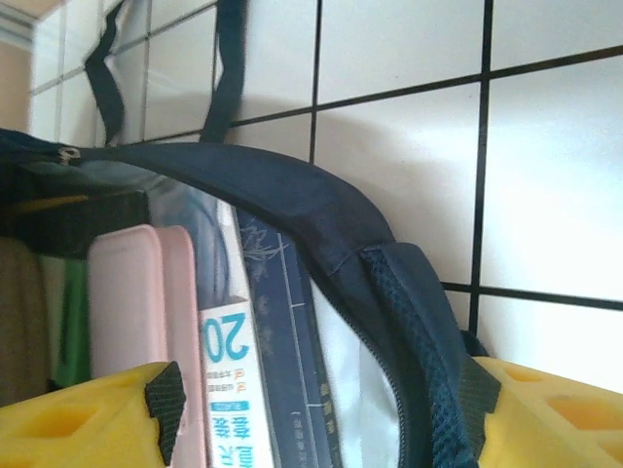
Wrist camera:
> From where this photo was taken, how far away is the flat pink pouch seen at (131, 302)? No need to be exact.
23 centimetres.
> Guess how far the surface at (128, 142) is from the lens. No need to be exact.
37 centimetres.
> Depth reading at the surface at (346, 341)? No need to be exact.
21 centimetres.
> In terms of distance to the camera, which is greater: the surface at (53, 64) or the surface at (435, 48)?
The surface at (53, 64).
